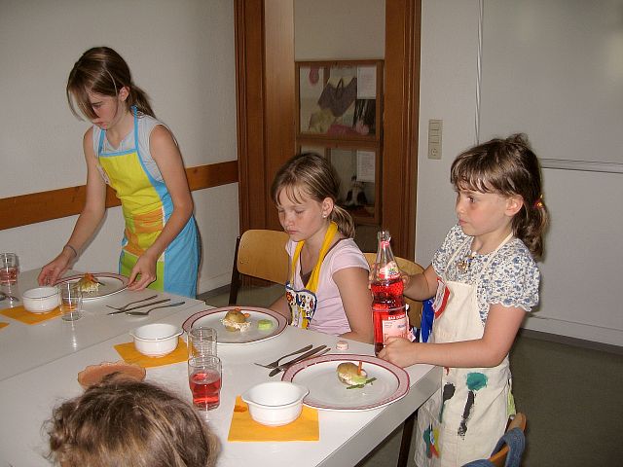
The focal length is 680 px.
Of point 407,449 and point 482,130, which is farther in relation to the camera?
point 482,130

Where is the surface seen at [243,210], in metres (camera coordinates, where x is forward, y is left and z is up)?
(4.69, 0.47, 0.16)

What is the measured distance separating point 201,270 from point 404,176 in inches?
59.9

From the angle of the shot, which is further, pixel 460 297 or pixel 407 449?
pixel 407 449

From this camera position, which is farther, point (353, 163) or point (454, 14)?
point (353, 163)

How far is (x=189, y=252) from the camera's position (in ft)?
8.34

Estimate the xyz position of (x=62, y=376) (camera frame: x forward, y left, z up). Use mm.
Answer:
(1611, 591, -339)

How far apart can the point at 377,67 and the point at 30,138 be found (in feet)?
10.3

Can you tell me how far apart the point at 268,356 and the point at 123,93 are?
45.3 inches

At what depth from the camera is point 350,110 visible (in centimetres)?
582

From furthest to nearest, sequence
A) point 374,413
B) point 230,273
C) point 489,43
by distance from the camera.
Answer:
point 230,273 → point 489,43 → point 374,413

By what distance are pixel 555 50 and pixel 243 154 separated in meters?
2.08

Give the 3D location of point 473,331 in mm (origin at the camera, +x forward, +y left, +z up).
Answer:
(1693, -405, -244)

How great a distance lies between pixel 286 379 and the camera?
60.2 inches

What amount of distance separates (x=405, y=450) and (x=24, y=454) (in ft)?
3.72

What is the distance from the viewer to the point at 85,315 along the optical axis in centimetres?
200

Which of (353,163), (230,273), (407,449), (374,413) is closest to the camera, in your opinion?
(374,413)

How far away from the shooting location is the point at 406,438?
202 cm

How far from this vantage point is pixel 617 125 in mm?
3361

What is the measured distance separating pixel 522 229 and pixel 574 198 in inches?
80.3

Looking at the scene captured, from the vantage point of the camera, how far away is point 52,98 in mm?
3477

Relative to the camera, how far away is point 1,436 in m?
1.36

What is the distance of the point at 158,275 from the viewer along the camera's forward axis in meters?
2.47
